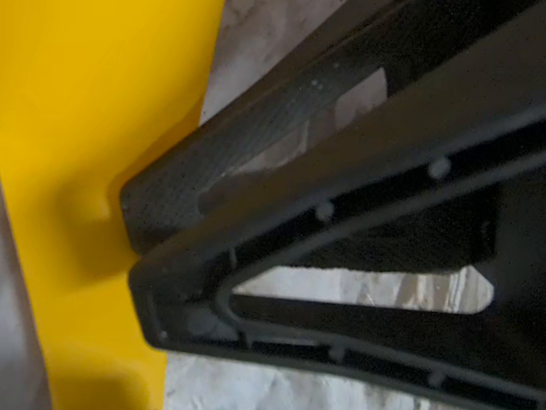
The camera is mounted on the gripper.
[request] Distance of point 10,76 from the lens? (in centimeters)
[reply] 7.6 centimetres
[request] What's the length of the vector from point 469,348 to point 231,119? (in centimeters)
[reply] 5.2 centimetres
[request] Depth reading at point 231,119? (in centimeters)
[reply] 9.7 centimetres
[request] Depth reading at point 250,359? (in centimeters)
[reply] 8.7 centimetres
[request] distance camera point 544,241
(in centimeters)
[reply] 8.6 centimetres
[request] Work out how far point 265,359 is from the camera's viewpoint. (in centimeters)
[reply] 8.8 centimetres
